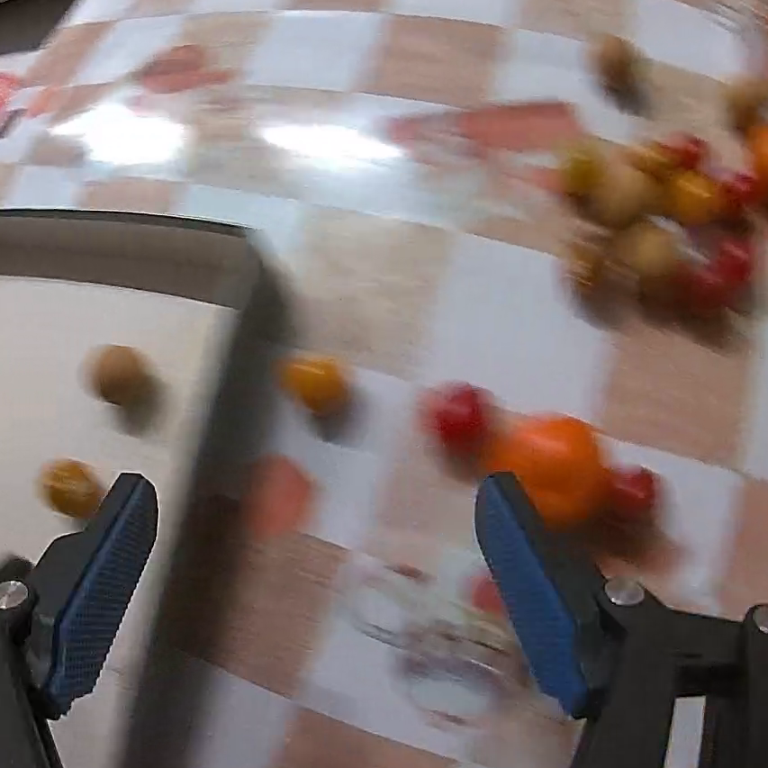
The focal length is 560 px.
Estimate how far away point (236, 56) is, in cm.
27.5
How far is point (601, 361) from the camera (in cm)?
18.0
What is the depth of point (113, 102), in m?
0.290
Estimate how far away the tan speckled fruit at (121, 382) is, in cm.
22.0
